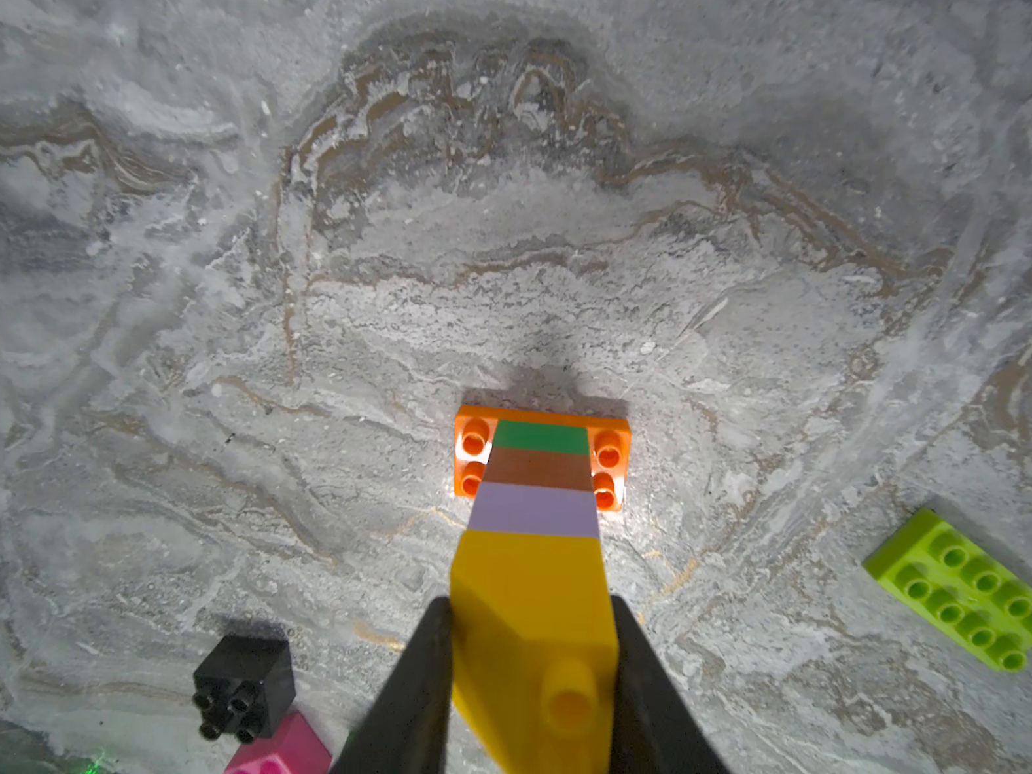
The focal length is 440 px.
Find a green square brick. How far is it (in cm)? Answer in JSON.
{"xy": [927, 565], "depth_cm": 16.3}
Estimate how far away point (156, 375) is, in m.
0.171
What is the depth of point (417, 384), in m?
0.166
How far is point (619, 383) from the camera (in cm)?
16.2
